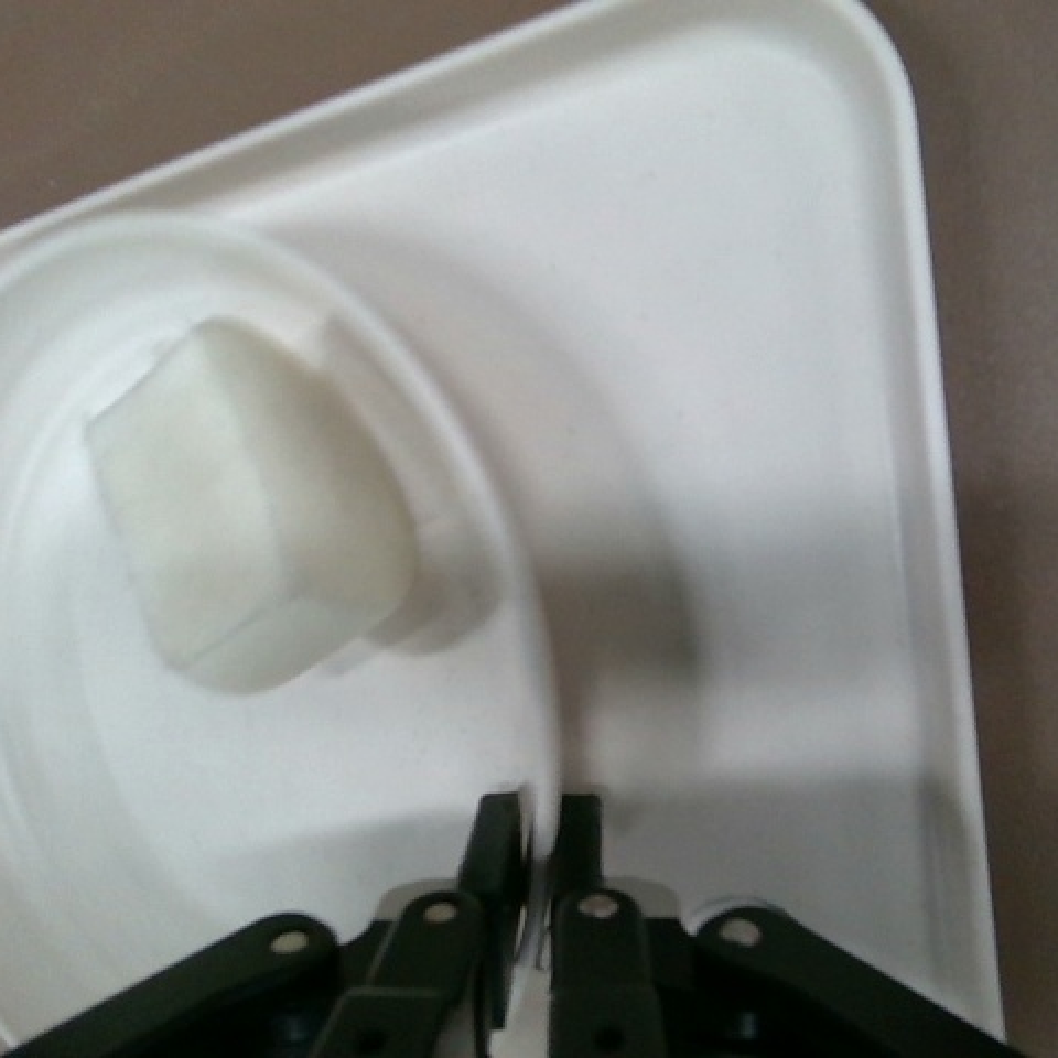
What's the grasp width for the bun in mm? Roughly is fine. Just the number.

51

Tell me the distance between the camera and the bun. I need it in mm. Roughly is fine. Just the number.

151

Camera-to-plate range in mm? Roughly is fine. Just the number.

227

